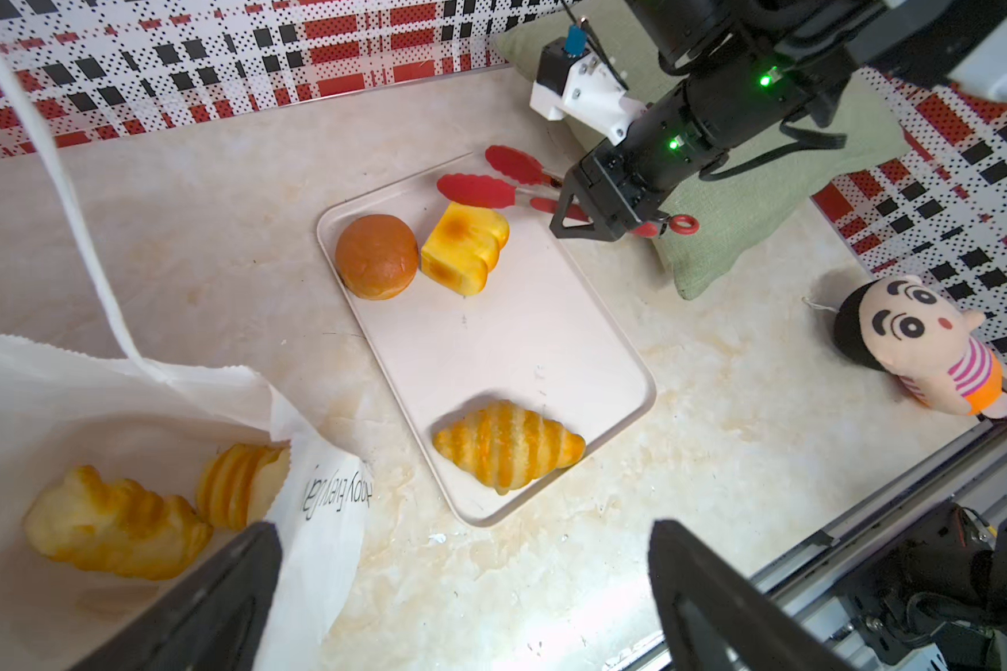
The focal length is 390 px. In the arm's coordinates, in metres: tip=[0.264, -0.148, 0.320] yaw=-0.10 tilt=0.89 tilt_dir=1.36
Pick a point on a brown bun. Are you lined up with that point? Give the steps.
Brown bun: at (376, 246)
Going straight down, the gripper lands at: (420, 514)
Gap right in the picture ≈ -0.057 m
Gap up in the picture ≈ 0.251 m
Picture right, in the arm's axes = (cos(yaw), sin(yaw)) = (cos(-0.10), sin(-0.10)) = (0.995, -0.100)
Picture up, in the arm's axes = (-sin(yaw), cos(yaw)) = (0.100, 0.995)
Move = gap right × picture right + gap up × picture up = -0.057 × (0.995, -0.100) + 0.251 × (0.100, 0.995) = (-0.032, 0.255) m
Goal = tip + move = (0.264, -0.148) + (-0.032, 0.255) = (0.232, 0.107) m
Distance to move = √((-0.032)² + 0.255²) = 0.257 m
Lined up (within 0.02 m)? 0.257 ≥ 0.02, so no
